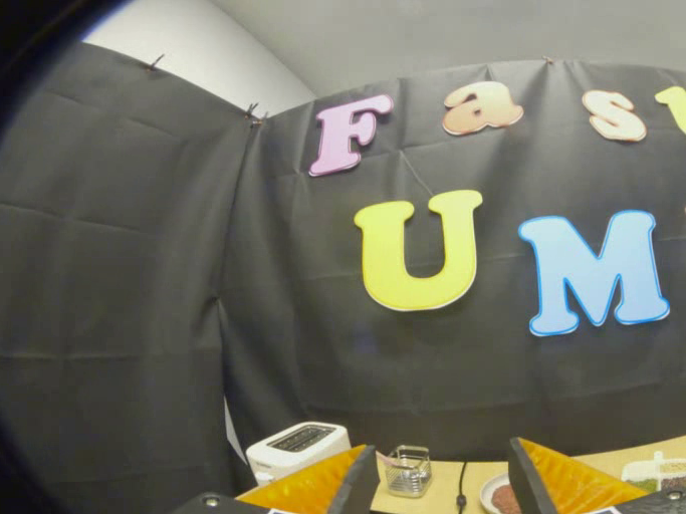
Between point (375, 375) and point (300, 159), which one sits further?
point (300, 159)

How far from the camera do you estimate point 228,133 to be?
1285 mm

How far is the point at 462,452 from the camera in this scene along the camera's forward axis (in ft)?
2.090

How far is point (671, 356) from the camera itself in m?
0.419

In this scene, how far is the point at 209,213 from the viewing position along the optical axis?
3.629 feet

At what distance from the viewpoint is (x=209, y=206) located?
1.113 metres

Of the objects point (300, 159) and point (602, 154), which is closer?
point (602, 154)

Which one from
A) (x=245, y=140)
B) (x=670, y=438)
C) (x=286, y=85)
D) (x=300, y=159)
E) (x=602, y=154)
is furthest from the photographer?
(x=286, y=85)

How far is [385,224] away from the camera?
0.881 meters

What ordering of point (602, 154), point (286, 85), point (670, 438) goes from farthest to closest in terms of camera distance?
point (286, 85) > point (602, 154) > point (670, 438)

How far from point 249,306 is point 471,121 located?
96.3 centimetres

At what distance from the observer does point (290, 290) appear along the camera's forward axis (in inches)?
38.30

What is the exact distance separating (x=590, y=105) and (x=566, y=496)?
45.33 inches

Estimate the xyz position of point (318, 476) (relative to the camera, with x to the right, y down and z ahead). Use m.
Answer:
(-0.019, 0.104, 0.109)

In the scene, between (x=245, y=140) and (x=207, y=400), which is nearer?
(x=207, y=400)

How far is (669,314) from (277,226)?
1192mm

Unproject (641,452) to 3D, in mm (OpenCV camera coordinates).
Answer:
(639, 518, 354)

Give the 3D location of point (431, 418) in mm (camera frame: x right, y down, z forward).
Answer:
(200, 466, 698)

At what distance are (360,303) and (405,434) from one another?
422 mm

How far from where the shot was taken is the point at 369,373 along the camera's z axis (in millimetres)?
803

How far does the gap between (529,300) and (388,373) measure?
42.2cm

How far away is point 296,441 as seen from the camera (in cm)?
54.9

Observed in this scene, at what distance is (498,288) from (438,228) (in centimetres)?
24.3
